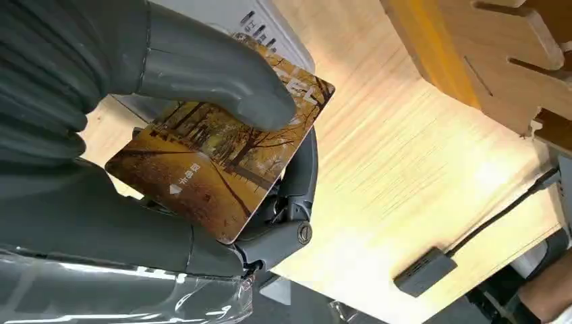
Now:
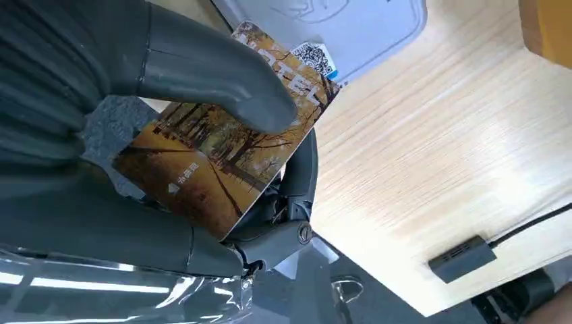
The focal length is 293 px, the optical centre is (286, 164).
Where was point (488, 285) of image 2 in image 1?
[459, 291]
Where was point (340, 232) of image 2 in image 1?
[296, 267]
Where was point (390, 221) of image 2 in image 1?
[343, 248]
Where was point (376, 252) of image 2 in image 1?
[338, 279]
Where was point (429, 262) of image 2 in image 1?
[394, 280]
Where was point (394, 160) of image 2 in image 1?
[330, 192]
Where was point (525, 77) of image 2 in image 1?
[431, 101]
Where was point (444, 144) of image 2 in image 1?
[375, 170]
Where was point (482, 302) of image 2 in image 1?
[479, 298]
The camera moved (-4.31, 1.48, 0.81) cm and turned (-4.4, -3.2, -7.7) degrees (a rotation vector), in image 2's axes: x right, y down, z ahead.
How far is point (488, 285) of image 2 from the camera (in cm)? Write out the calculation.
Same point in image 1: (459, 291)
Lens distortion: small
Without the rotation = (459, 291) rotated by (4.4, 3.2, 7.7) degrees = (458, 292)
Disparity in x = 458 − 488 = -30 px
Pixels from centre = 458 − 286 = 172 px
Depth = (focal length × move right − pixels from centre × move ahead) / disparity = (293 × (-4.31) − 172 × 0.81) / (-30) = (-1262.83 − 139.32) / (-30) = -1402.15 / (-30) = 46.7 cm
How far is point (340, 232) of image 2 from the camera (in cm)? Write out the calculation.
Same point in image 1: (296, 267)
Lens distortion: small
Without the rotation = (296, 267) rotated by (4.4, 3.2, 7.7) degrees = (300, 244)
Disparity in x = 300 − 340 = -40 px
Pixels from centre = 300 − 286 = 14 px
Depth = (focal length × move right − pixels from centre × move ahead) / disparity = (293 × (-4.31) − 14 × 0.81) / (-40) = (-1262.83 − 11.34) / (-40) = -1274.17 / (-40) = 31.9 cm
